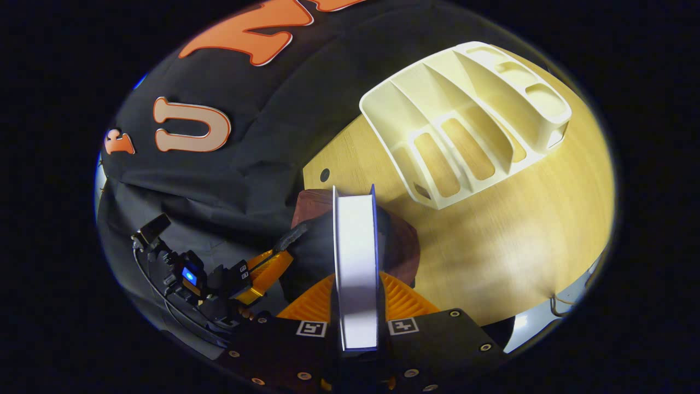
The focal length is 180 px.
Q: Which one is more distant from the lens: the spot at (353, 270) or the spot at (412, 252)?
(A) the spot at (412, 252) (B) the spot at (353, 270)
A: (A) the spot at (412, 252)
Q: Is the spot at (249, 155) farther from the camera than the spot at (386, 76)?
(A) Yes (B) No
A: (A) Yes
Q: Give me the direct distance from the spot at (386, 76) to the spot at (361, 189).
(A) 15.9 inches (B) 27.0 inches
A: (A) 15.9 inches
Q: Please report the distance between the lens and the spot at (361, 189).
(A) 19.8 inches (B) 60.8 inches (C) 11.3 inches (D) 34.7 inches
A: (A) 19.8 inches
